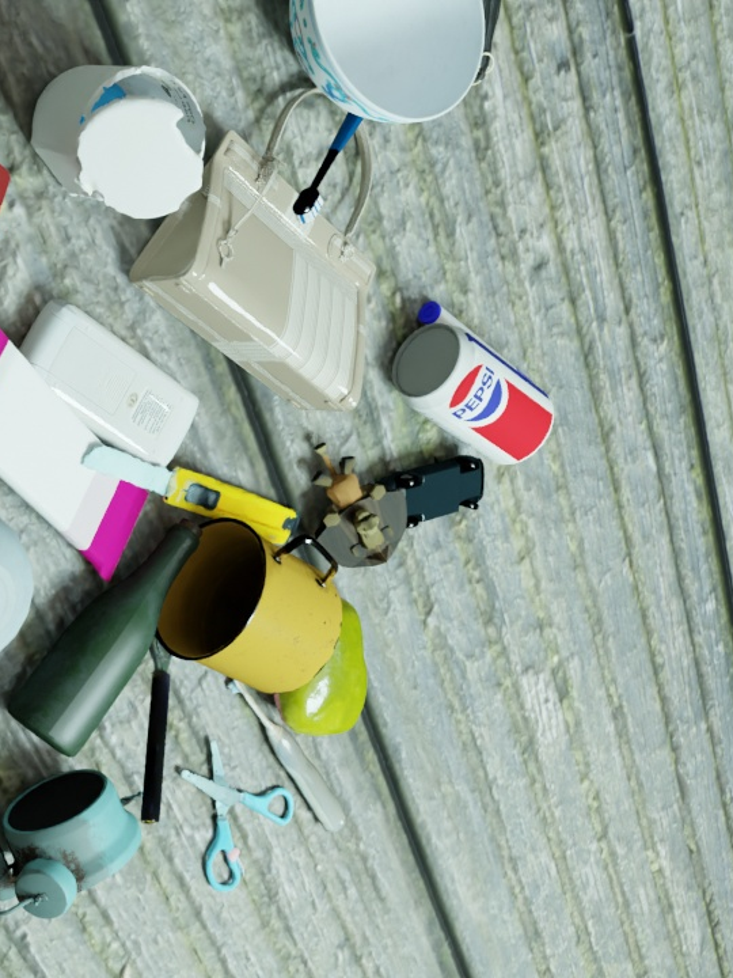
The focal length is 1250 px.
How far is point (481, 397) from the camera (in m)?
0.938
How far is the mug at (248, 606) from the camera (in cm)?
85.6
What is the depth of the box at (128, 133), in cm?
70.0
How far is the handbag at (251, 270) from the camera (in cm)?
85.2
